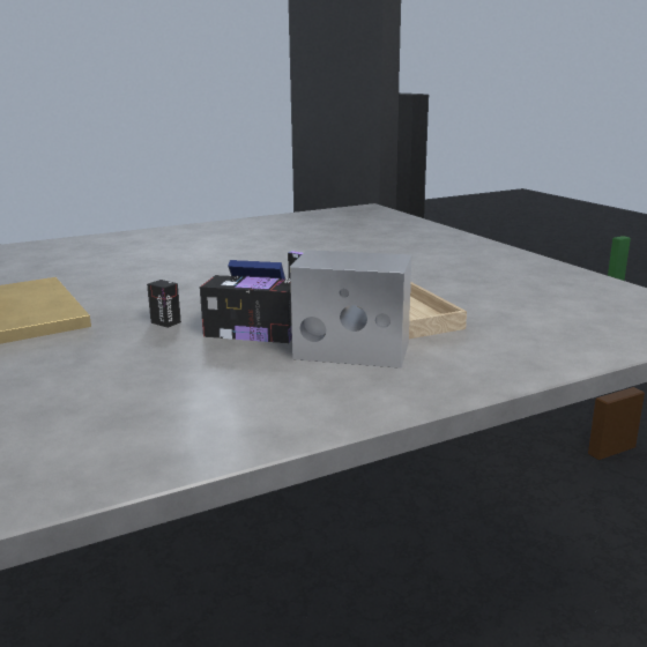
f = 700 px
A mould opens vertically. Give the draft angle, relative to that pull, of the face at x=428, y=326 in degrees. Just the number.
0
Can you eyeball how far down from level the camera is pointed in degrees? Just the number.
20
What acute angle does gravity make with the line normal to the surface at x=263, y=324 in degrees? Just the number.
90
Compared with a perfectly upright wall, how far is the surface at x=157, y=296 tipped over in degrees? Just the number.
0
